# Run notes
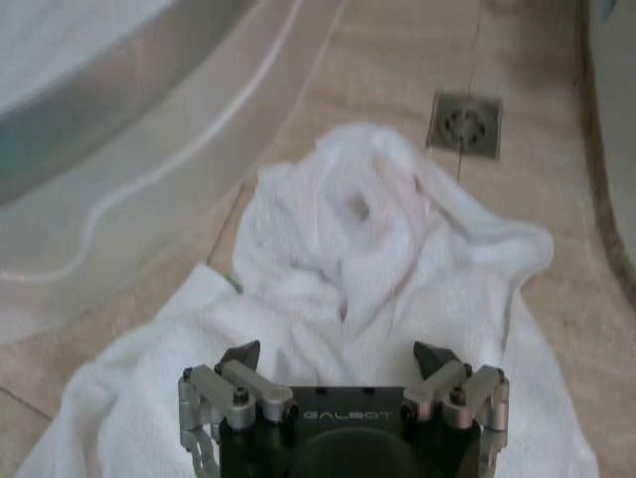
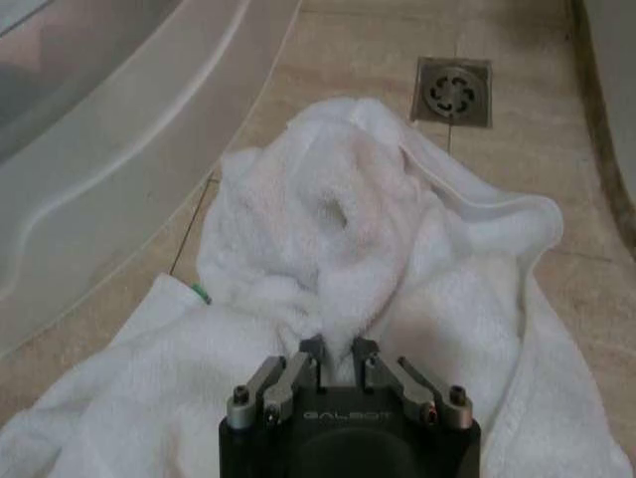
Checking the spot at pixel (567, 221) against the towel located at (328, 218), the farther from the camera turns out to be the spot at pixel (567, 221).
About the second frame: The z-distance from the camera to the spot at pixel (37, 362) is 0.290m.
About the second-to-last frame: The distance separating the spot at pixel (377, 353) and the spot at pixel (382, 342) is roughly 0.008m.
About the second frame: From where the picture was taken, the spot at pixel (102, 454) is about 0.192m away.
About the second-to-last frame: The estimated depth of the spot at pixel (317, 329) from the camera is 0.265m.
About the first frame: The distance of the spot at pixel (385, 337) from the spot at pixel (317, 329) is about 0.056m.
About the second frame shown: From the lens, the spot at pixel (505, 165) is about 0.323m away.
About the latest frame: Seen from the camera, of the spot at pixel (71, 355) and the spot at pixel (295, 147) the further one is the spot at pixel (71, 355).
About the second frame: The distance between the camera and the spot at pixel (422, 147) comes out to 0.310m.
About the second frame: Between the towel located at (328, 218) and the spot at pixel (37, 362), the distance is 0.291m.
